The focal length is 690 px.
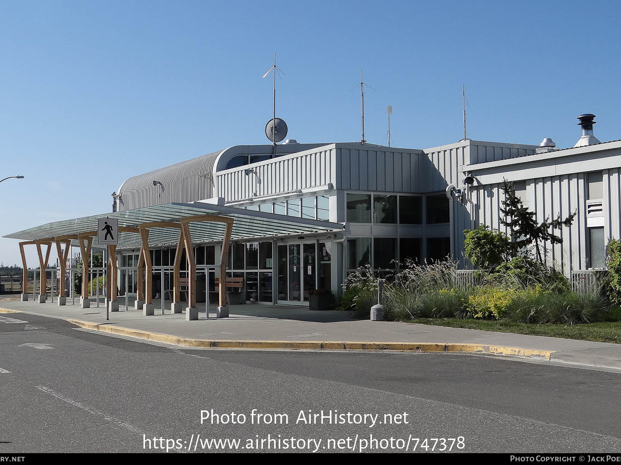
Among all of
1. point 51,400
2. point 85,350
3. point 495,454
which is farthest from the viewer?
point 85,350

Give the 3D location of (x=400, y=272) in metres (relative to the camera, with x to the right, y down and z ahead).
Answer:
(3.28, 1.47, 25.19)

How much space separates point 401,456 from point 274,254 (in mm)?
21916

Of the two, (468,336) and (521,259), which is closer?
(468,336)

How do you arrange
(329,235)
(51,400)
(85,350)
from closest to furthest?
(51,400), (85,350), (329,235)

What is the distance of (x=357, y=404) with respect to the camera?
25.6ft

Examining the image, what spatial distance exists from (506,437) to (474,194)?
18.6m

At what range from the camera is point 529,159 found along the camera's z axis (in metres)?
22.1

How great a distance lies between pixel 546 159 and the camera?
71.0ft

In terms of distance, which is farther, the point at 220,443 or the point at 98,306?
the point at 98,306

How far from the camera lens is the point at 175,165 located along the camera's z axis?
41.2m

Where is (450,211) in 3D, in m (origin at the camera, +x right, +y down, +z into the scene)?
(5.02, -0.74, 24.67)

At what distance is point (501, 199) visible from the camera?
2308cm

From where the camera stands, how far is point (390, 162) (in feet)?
84.8

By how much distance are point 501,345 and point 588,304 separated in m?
4.97

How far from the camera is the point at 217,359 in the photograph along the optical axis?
12.2 m

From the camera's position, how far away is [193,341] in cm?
1477

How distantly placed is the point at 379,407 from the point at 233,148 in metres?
29.5

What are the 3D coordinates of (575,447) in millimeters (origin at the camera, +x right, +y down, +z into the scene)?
(2254, 1837, 5878)

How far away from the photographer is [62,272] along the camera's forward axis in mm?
31298

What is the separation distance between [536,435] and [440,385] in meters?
2.93

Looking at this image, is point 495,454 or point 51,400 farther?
point 51,400

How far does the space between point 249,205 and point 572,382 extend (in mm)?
21840
